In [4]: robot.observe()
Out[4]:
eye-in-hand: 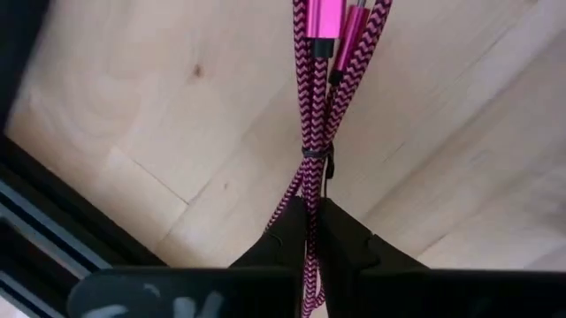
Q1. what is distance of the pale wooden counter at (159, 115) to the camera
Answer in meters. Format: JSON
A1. {"answer_m": 0.118}

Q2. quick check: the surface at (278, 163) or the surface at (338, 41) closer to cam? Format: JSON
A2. {"answer": "surface at (338, 41)"}

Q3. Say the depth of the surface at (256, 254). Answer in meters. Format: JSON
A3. {"answer_m": 0.064}

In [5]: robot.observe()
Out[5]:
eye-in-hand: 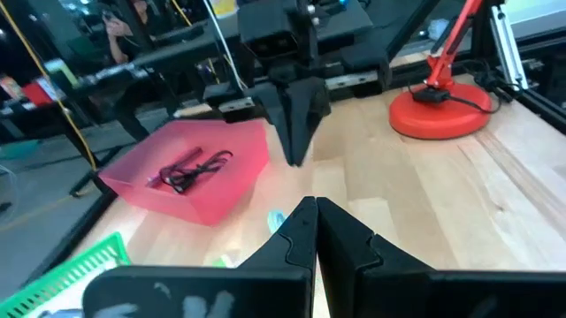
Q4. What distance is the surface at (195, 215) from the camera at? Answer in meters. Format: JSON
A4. {"answer_m": 0.398}

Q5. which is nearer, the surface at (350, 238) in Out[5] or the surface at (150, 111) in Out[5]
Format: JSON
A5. {"answer": "surface at (350, 238) in Out[5]"}

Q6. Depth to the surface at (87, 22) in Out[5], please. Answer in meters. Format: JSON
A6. {"answer_m": 3.045}

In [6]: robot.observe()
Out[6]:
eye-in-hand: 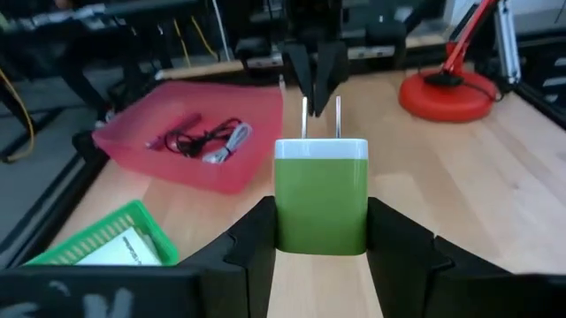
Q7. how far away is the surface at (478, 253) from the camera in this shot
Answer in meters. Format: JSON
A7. {"answer_m": 0.285}

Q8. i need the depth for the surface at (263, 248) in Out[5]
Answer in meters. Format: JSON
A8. {"answer_m": 0.067}

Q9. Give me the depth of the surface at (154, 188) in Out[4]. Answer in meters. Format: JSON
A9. {"answer_m": 0.129}

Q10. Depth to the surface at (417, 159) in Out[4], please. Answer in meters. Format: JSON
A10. {"answer_m": 0.104}

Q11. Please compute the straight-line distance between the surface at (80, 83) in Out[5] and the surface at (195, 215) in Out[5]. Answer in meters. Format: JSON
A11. {"answer_m": 2.118}

